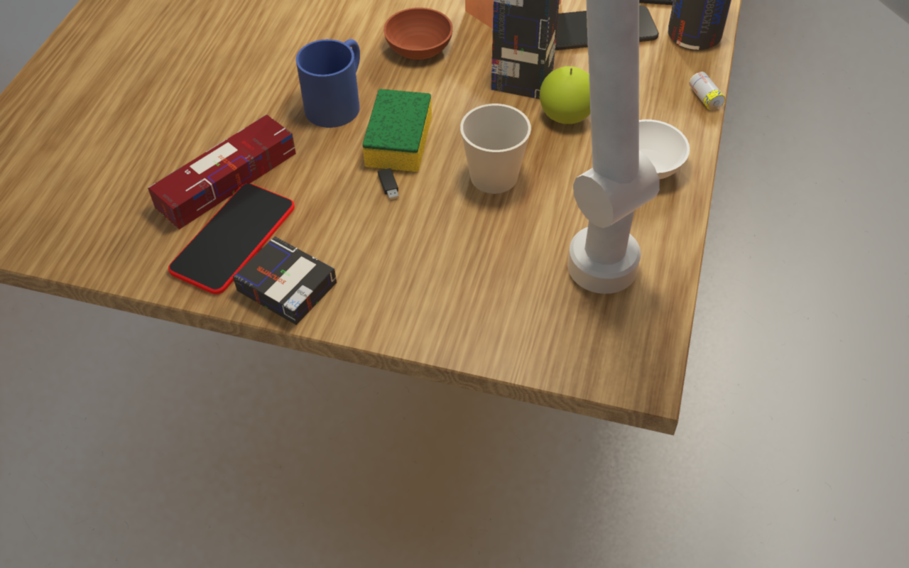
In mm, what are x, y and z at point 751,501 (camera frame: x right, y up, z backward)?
(490, -359, -1615)

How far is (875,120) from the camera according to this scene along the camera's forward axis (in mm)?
2185

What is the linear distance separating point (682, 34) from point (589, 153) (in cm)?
25.5

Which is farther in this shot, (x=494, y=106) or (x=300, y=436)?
(x=300, y=436)

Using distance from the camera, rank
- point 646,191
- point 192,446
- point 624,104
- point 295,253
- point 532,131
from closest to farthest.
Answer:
1. point 624,104
2. point 646,191
3. point 295,253
4. point 532,131
5. point 192,446

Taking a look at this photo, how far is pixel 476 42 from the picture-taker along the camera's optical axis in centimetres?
138.7

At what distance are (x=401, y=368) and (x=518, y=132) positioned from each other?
13.04 inches

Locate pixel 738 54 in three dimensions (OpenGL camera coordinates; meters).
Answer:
(0.677, 0.547, -2.332)

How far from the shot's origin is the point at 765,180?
6.797 ft

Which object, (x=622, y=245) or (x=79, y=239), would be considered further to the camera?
(x=79, y=239)

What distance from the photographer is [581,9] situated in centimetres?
143.3

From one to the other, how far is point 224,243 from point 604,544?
2.661ft

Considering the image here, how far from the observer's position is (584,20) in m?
1.402

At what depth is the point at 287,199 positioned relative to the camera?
1189 millimetres

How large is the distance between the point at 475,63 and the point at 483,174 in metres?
0.254

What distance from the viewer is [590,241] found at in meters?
1.074

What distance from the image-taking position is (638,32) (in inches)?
35.23

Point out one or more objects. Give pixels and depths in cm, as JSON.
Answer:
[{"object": "cup", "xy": [495, 135], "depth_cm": 121.0}, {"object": "bowl", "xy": [418, 33], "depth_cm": 139.3}]
